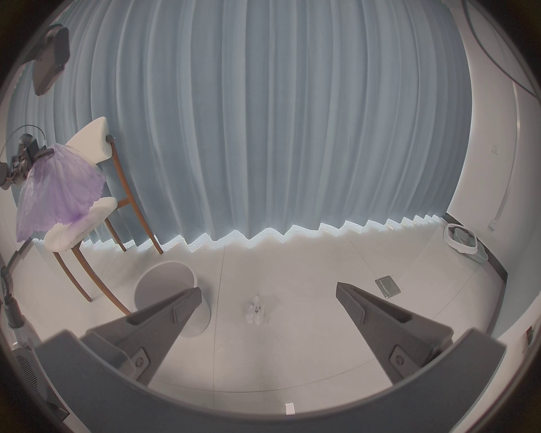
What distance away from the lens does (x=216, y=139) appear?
0.61 meters

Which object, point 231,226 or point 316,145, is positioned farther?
point 231,226

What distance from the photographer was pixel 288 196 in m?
0.77

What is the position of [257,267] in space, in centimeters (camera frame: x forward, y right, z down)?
(72.9, -6.6, 26.0)

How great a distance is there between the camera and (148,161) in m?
0.60

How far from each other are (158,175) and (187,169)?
0.629ft

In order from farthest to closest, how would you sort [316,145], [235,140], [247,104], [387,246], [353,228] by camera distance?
[353,228] > [387,246] > [316,145] > [235,140] > [247,104]

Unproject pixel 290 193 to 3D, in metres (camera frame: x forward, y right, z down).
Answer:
(0.771, 0.106, -0.121)

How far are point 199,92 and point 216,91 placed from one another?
0.243 ft

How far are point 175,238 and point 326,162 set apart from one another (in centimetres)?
104.8

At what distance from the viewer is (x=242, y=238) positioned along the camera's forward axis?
3.015 feet

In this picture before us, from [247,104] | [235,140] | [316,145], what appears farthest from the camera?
[316,145]

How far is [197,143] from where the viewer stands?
21.89 inches

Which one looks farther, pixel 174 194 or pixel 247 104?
pixel 174 194

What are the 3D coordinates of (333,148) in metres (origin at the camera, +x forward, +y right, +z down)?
(0.658, 0.312, -0.335)

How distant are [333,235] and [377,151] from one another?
0.58 meters

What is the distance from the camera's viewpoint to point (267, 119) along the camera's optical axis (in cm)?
59.2

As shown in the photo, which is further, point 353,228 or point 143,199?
point 353,228

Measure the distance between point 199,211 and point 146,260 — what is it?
1.543ft

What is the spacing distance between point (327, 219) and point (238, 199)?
0.58 meters

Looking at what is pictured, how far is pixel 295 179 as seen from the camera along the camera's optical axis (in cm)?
75.2

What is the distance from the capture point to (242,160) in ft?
2.06

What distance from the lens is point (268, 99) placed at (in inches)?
21.33
